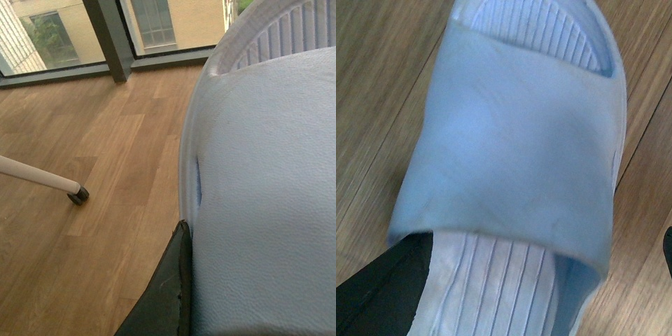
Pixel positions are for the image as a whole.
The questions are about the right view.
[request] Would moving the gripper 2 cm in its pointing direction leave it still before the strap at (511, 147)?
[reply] nope
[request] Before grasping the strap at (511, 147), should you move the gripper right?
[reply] nope
